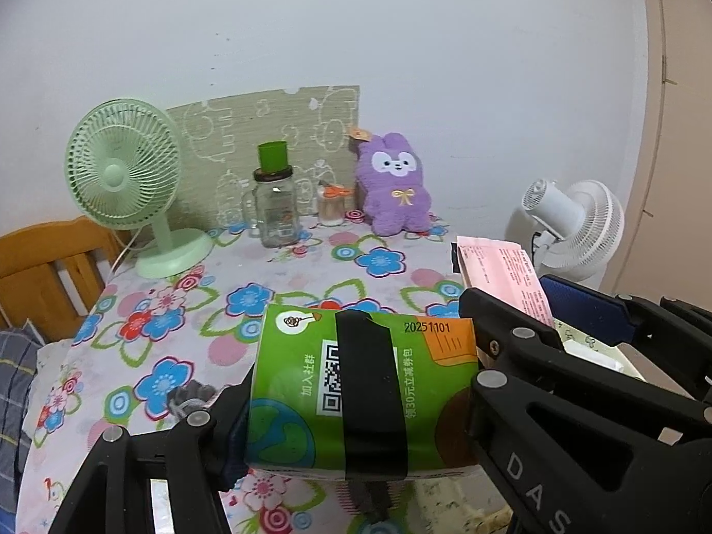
[request] For an observer way out past the green desk fan and the purple plush rabbit, facing the camera, which would be the foreground object, the purple plush rabbit or the green desk fan?
[1] the purple plush rabbit
[2] the green desk fan
[reply] 1
[request] If a wiper moved rightward across the whole photo, which would it pass later, the purple plush rabbit or the green desk fan?
[1] the green desk fan
[2] the purple plush rabbit
[reply] 2
[request] Which direction, left or right in the image, do you nudge the green desk fan to move it nearer the green lid?
[1] right
[2] left
[reply] 1
[request] Cutting a taut straight cable from the camera to each object, which object, the green desk fan or the purple plush rabbit, gets the longer cable?
[1] the green desk fan
[2] the purple plush rabbit
[reply] 2
[request] Suppose the purple plush rabbit is to be moved into the green lid's column of the photo. Is the needed shift toward the left?
[1] yes
[2] no
[reply] 1
